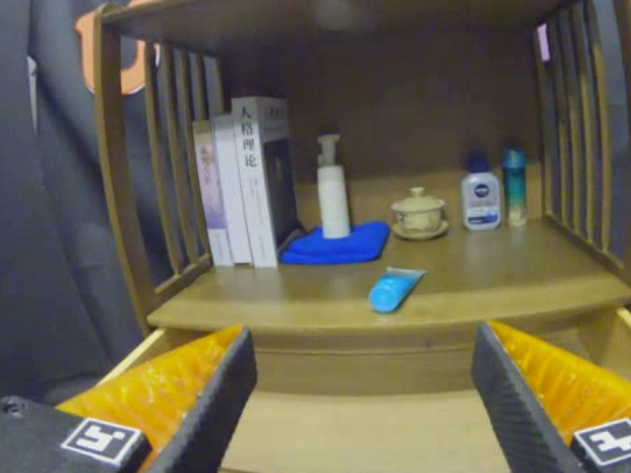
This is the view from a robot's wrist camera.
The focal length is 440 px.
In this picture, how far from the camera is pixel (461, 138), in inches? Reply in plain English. Along the camera's viewing axis, pixel (461, 138) is 25.6 in out.
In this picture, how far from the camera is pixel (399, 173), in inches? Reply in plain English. Along the camera's viewing axis, pixel (399, 173) is 27.2 in out.
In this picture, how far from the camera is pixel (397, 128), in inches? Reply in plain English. Along the camera's viewing axis, pixel (397, 128) is 26.2 in out.
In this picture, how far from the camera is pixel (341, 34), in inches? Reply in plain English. Along the camera's viewing axis, pixel (341, 34) is 22.5 in out.
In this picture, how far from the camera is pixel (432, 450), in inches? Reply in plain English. Along the camera's viewing axis, pixel (432, 450) is 14.3 in out.
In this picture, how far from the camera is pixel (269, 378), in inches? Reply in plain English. Along the camera's viewing axis, pixel (269, 378) is 20.7 in out.
